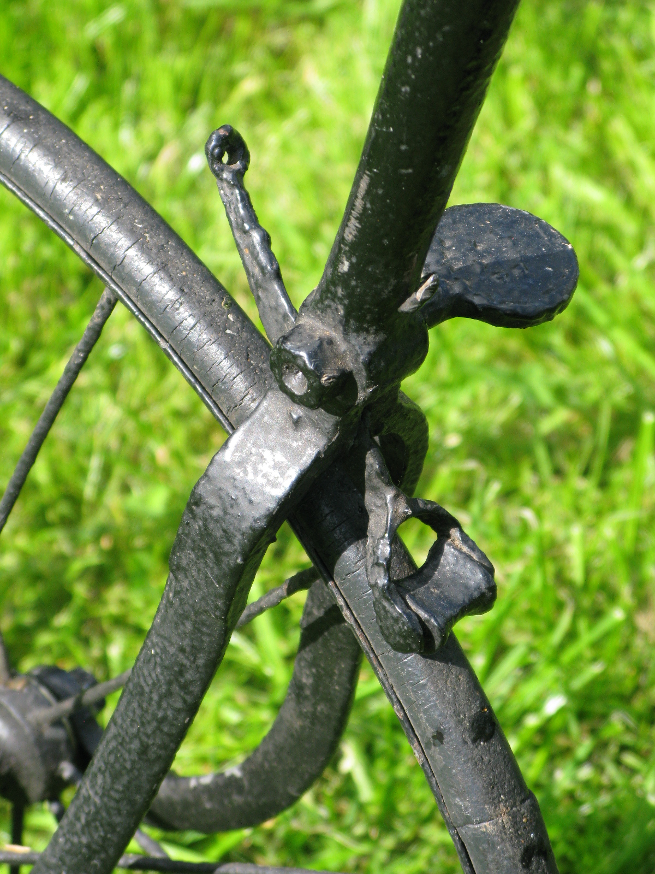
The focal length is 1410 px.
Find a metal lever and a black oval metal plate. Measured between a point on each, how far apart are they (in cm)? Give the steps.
Metal lever: at (250, 231), depth ≈ 40.7 cm
Black oval metal plate: at (499, 266), depth ≈ 42.2 cm
Offset across the image ≈ 7.4 cm
Depth offset = 42.2 - 40.7 = 1.5 cm
Distance = √(offset across the image² + depth offset²) = √(7.4² + 1.5²) = 7.6 cm
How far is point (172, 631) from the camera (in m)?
0.423
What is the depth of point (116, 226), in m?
0.455
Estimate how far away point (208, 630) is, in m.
0.418
